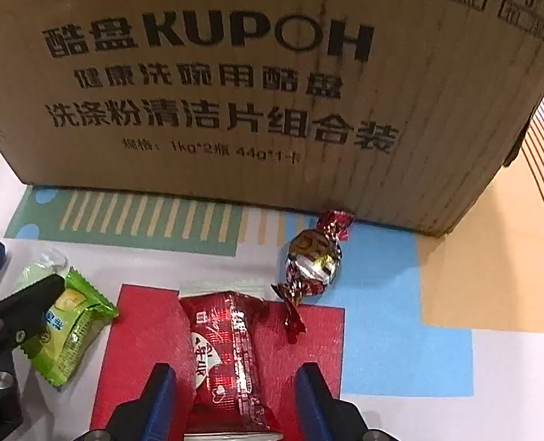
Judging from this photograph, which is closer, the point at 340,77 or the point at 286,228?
the point at 340,77

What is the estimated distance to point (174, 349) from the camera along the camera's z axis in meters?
0.13

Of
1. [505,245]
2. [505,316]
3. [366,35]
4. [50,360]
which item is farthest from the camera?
[505,245]

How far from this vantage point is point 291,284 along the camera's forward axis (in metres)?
0.14

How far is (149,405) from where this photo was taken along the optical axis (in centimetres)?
8.2

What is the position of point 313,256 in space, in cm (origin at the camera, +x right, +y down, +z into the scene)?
(1.6, 1.4, 13.6)

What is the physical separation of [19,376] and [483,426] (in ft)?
0.69

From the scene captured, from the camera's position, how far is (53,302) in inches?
4.85

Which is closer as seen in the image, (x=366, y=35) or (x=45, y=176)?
(x=366, y=35)

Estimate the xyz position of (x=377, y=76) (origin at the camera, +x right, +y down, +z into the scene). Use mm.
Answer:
(32, -44, 98)

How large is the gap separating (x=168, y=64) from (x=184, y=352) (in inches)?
4.23

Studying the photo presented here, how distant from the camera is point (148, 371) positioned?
125 mm

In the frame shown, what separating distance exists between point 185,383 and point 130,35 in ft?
0.41

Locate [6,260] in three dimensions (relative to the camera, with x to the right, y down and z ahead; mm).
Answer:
(-142, 17, 152)

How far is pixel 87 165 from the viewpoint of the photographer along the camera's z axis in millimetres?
152

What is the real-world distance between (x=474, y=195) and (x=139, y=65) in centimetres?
13.5

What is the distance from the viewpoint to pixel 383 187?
0.14 meters

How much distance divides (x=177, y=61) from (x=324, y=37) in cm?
4.5

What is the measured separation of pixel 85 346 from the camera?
0.414ft

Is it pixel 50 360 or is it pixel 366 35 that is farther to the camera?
pixel 50 360

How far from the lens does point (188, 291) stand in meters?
0.14

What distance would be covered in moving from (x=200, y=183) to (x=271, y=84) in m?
0.06

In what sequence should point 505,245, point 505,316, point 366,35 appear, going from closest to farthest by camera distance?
point 366,35
point 505,316
point 505,245
